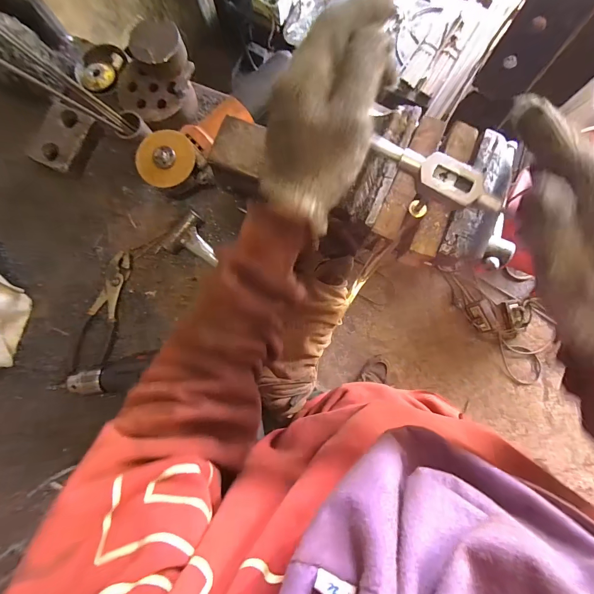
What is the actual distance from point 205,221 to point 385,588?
0.480 m

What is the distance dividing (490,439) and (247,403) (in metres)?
0.264

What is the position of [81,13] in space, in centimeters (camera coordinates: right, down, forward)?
(-53.3, -70.0, 79.6)

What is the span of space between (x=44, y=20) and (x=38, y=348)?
1.587ft

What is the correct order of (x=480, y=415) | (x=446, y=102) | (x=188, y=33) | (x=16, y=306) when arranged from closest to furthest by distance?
(x=16, y=306), (x=446, y=102), (x=188, y=33), (x=480, y=415)

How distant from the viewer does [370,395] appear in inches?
17.63

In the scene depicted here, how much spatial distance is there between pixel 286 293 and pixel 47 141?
0.473 meters

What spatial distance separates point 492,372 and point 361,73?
1292 millimetres

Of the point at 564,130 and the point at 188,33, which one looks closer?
the point at 564,130

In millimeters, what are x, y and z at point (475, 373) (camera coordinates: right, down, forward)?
(687, 293, 1240)

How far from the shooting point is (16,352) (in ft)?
1.542

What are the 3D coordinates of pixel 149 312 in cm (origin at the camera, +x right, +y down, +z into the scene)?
(-22.7, 2.5, 49.9)

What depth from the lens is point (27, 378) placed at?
0.477 metres

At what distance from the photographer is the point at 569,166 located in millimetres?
206

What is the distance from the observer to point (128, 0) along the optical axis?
0.891 m

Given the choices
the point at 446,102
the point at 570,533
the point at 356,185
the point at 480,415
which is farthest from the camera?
the point at 480,415

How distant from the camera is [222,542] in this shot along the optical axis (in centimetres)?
20.5

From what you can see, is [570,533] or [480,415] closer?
[570,533]

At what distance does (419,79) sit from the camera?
3.161ft

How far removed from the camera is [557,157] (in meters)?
0.210

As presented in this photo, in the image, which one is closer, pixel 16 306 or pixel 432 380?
pixel 16 306

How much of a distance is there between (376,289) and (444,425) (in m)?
0.979

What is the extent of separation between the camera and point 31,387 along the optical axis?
18.95 inches
